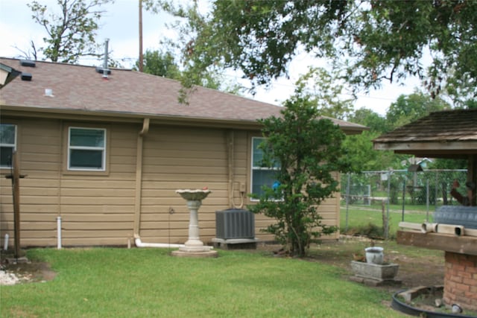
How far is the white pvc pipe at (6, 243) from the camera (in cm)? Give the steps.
Endpoints: (7, 233), (5, 250)
True size ≈ 31.1 cm
Size in pixels = √((7 − 5)² + (250 − 233)²) = 17 px
Focal length ≈ 570 px
Depth = focal length × true size / size in pixels = 570 × 31.1 / 17 = 1042.8 cm
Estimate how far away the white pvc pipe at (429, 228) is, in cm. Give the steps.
Endpoints: (421, 227), (437, 227)
True size ≈ 18.7 cm
Size in pixels = 437 − 421 = 16 px
Depth = focal length × true size / size in pixels = 570 × 18.7 / 16 = 666.2 cm
